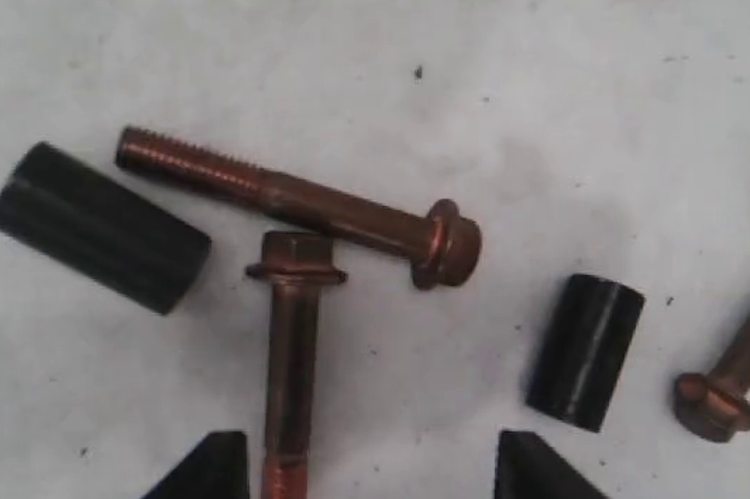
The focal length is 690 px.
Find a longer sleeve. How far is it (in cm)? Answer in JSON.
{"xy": [97, 227], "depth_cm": 12.2}
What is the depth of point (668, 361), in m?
0.184
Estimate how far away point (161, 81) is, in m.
0.139
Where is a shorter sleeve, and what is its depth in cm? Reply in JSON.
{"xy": [587, 350], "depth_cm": 15.8}
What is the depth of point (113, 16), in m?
0.136
